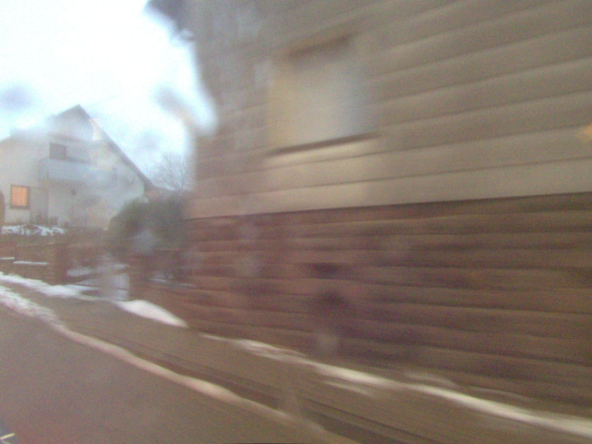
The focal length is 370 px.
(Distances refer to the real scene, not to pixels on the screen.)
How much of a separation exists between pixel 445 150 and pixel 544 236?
3.62ft

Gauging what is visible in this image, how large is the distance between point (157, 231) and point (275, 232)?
8.85 meters

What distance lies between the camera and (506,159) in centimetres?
345

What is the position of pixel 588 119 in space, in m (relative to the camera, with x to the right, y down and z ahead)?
(2.37, -0.81, 3.18)

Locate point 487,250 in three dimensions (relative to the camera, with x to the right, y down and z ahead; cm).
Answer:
(173, 25, 350)

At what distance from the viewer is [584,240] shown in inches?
126

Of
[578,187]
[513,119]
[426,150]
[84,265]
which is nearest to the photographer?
[578,187]

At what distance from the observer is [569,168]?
324 cm

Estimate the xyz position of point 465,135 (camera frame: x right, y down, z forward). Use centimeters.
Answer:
(158, -79, 357)

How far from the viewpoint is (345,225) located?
13.6 ft

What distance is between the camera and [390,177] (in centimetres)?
390

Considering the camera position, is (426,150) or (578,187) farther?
(426,150)

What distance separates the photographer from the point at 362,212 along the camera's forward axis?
13.3 feet

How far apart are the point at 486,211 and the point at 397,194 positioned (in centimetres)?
80

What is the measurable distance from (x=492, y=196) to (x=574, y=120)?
832 mm

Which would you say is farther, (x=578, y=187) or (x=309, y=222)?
(x=309, y=222)

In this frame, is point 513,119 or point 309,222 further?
point 309,222

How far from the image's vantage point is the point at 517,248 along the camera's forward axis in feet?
11.1

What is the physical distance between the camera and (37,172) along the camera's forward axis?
20528 millimetres

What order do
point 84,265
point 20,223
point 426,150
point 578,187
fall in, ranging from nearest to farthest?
point 578,187 < point 426,150 < point 84,265 < point 20,223

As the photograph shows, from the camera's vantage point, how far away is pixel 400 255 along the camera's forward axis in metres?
3.85

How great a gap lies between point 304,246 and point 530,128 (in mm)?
2417

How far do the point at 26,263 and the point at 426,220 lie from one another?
38.6ft
